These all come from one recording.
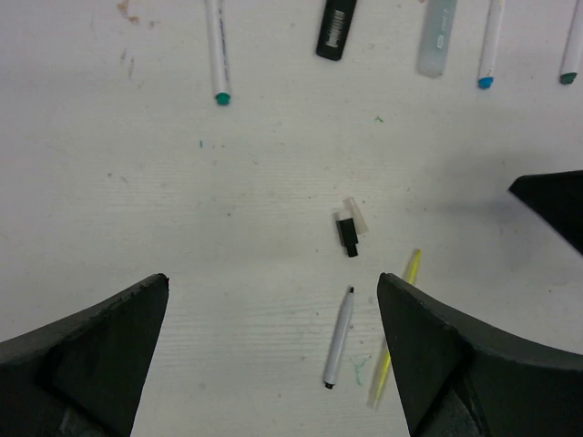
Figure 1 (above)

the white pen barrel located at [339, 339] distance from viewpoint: 12.1 inches
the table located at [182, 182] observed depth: 11.7 inches
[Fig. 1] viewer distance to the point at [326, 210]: 12.3 inches
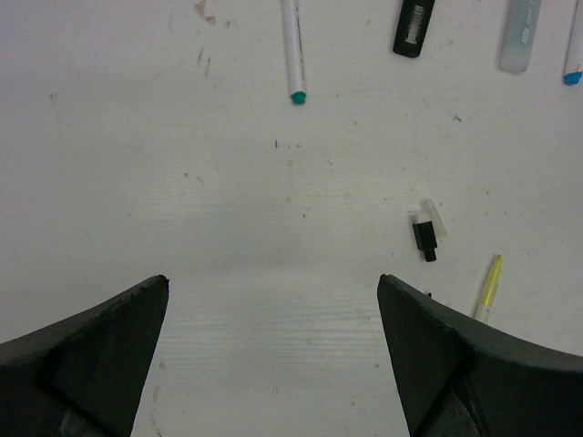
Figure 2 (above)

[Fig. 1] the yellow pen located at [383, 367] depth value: 12.4 inches
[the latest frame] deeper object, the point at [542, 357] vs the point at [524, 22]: The point at [524, 22]
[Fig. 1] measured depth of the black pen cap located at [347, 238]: 11.9 inches
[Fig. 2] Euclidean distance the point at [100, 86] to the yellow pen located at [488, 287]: 14.3 inches
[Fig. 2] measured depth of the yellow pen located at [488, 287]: 11.9 inches
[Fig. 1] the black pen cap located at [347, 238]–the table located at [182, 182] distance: 5.8 inches
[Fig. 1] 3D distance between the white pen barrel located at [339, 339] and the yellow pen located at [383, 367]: 2.0 inches
